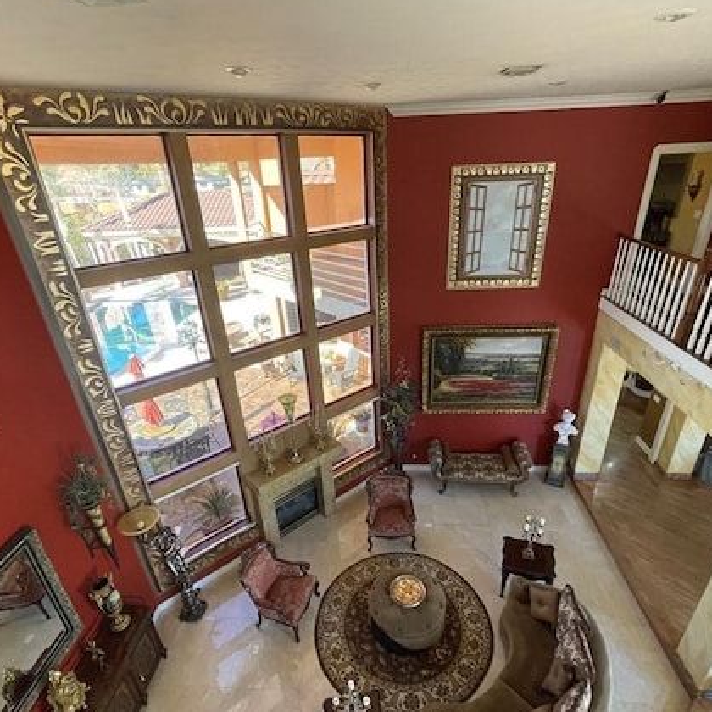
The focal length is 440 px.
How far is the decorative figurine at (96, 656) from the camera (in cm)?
364.3
